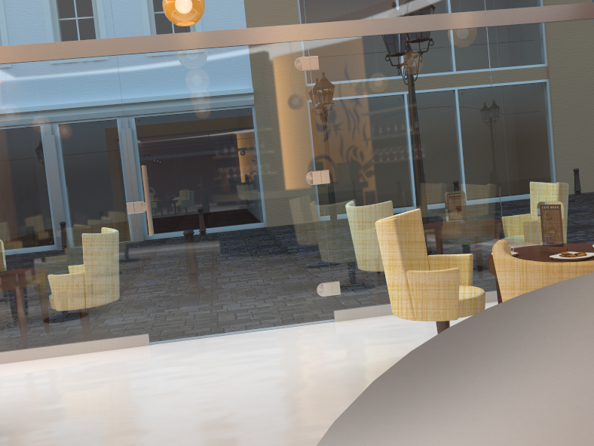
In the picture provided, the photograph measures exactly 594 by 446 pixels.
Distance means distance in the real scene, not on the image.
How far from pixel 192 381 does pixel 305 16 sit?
3224 mm

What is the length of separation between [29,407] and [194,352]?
1393 mm

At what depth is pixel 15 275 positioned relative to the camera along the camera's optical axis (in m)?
5.65

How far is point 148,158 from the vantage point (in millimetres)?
5722

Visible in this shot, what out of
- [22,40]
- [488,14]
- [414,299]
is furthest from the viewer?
[488,14]

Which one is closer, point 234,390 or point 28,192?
point 234,390

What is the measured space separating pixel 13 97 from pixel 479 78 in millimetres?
4056

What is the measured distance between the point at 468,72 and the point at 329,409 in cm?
353

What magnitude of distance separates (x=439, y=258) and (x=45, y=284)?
3.29 meters

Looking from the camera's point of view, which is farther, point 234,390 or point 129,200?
point 129,200

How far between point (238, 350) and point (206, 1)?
2951mm

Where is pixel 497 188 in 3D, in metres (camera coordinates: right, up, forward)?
(1.84, 0.32, 6.12)

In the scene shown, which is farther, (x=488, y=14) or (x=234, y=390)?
(x=488, y=14)

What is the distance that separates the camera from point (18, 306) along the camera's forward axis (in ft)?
18.6

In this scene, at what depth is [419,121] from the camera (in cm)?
599

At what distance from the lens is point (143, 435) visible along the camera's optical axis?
12.2ft

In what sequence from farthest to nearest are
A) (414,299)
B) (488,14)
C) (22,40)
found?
(488,14)
(22,40)
(414,299)

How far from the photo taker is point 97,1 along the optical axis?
5.59 m

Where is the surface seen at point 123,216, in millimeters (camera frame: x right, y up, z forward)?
(-1489, 52, 5727)

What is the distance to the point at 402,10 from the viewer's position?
5907mm

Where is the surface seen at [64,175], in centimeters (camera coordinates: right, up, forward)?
(-197, 40, 565)

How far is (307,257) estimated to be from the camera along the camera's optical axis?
19.5 ft

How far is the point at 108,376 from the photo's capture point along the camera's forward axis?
196 inches
